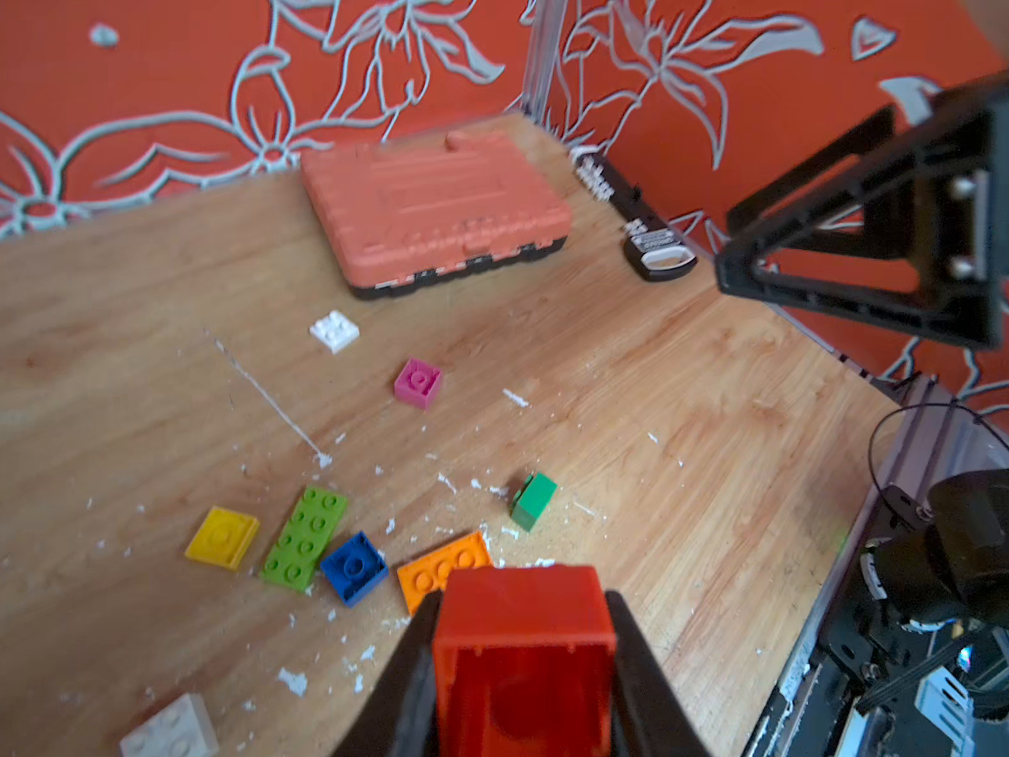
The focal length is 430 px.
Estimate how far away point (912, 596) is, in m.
0.34
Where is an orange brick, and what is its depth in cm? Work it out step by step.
Pixel: (424, 576)
Edges: (403, 592), (487, 550)
Size in pixels = sqrt((487 - 403)^2 + (592 - 550)^2) = 94 px
Actual size: about 6.4 cm
Distance from the camera = focal length * actual size / size in pixels = 430 * 6.4 / 94 = 29.3 cm
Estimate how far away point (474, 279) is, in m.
0.50
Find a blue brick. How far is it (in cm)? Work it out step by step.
Pixel: (352, 568)
Edges: (339, 548), (371, 590)
Size in pixels = sqrt((371 - 339)^2 + (590 - 548)^2) = 53 px
Actual size: about 3.6 cm
Distance from the camera = focal length * actual size / size in pixels = 430 * 3.6 / 53 = 29.2 cm
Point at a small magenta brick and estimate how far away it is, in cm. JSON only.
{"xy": [416, 387], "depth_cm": 38.1}
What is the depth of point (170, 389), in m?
0.36
